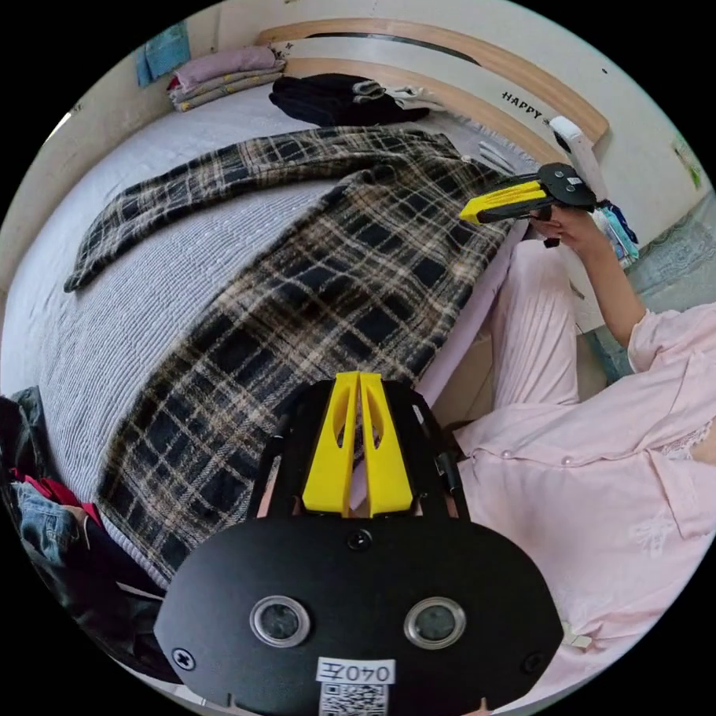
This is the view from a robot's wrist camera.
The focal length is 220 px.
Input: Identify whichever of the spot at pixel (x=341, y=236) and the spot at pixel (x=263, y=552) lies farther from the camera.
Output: spot at pixel (x=341, y=236)
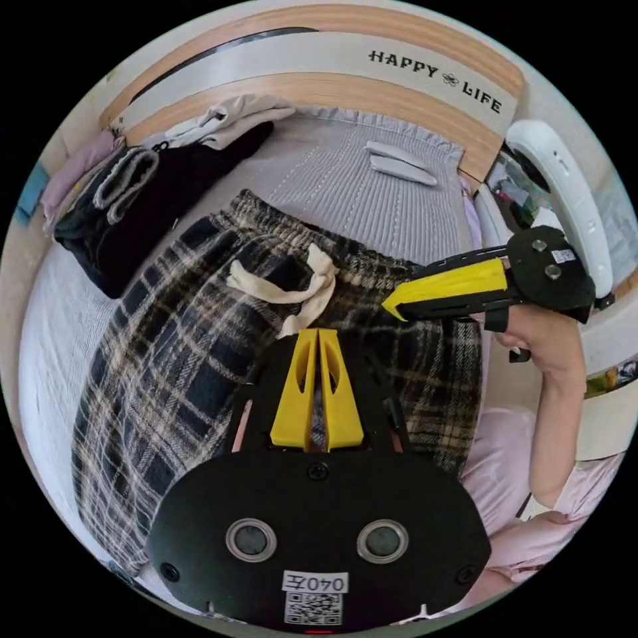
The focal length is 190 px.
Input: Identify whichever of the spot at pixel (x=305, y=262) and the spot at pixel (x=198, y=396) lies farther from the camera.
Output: spot at pixel (x=305, y=262)
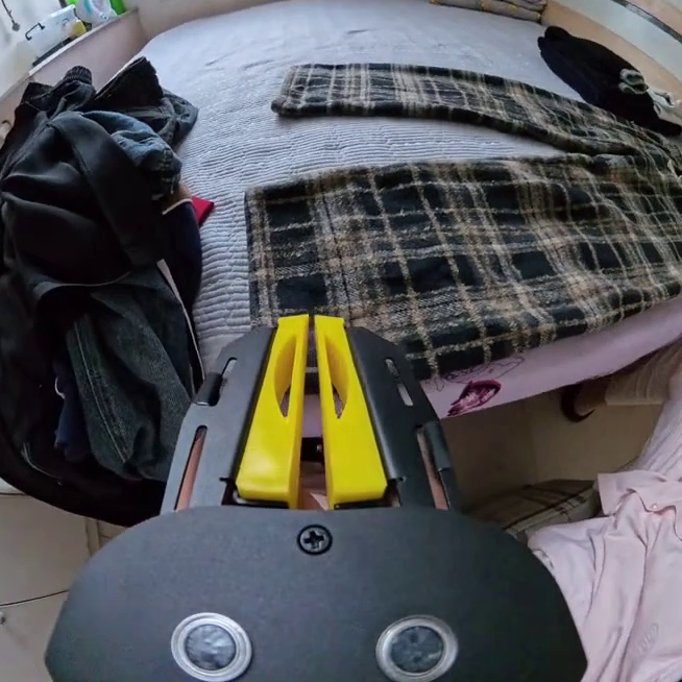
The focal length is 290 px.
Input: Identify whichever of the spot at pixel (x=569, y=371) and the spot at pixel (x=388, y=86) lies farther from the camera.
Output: spot at pixel (x=388, y=86)
